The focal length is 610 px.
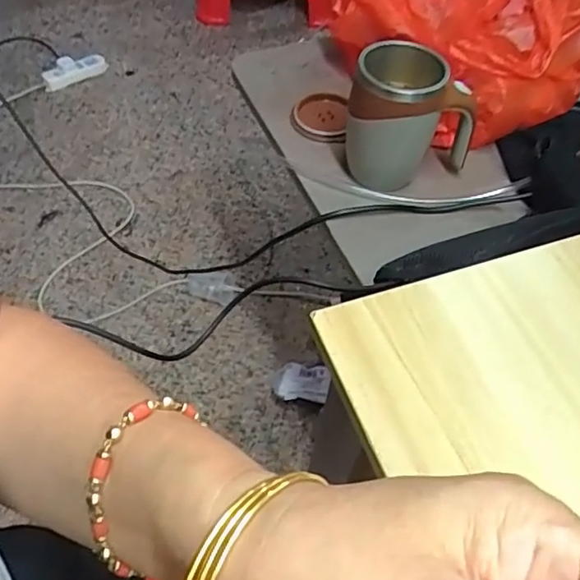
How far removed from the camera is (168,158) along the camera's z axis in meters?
1.42

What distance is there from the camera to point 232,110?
146.9 cm

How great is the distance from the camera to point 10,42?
62.38 inches

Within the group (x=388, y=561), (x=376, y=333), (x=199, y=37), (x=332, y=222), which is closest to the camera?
(x=388, y=561)

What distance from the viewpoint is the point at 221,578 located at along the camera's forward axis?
0.16m

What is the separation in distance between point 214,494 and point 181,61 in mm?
1585

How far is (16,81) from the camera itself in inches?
61.32

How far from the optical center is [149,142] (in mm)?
1444

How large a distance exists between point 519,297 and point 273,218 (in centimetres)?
97.7

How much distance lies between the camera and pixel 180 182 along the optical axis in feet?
4.53

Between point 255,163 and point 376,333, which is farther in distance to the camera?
point 255,163

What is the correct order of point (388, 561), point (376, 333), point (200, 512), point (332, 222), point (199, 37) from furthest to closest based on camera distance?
point (199, 37), point (332, 222), point (376, 333), point (200, 512), point (388, 561)

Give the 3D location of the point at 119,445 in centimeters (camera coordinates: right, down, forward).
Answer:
(-6.0, 5.5, 21.3)

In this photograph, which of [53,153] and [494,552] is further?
[53,153]

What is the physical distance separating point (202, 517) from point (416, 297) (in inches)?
8.87

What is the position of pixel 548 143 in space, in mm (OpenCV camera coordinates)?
(263, -149, 619)

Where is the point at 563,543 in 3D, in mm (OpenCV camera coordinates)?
(66, 61, 146)

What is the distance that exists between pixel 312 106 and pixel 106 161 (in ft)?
2.66

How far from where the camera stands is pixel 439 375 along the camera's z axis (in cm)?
34.1

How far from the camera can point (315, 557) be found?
0.492 feet

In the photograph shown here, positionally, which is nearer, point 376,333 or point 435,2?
point 376,333

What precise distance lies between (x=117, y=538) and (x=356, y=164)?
0.53 metres

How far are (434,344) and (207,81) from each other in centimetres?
134.6
